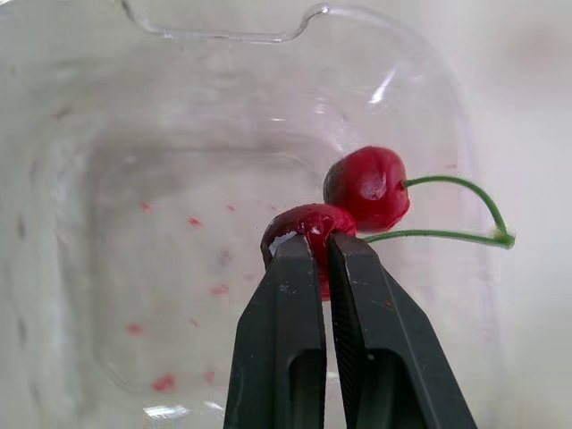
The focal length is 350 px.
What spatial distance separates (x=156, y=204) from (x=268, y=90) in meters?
0.074

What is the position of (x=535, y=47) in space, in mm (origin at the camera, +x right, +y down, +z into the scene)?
(155, -104, 219)

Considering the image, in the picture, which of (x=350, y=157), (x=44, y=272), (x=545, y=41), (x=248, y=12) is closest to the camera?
(x=350, y=157)

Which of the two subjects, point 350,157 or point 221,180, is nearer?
point 350,157

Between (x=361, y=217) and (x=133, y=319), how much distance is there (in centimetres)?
10.2

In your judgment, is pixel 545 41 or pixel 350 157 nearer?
pixel 350 157

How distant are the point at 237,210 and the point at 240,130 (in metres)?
0.037

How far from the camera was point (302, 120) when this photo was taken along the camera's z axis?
171 millimetres

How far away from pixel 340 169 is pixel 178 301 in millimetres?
89

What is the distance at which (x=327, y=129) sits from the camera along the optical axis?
0.568 ft

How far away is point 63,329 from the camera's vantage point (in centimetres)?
13.8

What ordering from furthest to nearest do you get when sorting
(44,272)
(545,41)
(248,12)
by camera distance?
1. (545,41)
2. (248,12)
3. (44,272)

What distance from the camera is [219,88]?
0.539 ft

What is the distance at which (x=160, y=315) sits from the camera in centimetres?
14.8

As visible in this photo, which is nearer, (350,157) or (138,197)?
(350,157)

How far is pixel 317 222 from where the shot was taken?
9.6 centimetres

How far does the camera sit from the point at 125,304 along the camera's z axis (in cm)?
14.5

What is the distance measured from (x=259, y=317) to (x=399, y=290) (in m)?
0.028

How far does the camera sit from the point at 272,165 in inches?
6.54

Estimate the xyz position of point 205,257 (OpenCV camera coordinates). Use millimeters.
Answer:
(-35, 19, 155)

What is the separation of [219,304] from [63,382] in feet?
0.212

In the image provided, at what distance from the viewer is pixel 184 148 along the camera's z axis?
15.8cm

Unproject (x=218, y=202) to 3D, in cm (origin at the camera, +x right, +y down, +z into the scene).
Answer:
(-3.0, -0.6, 15.9)
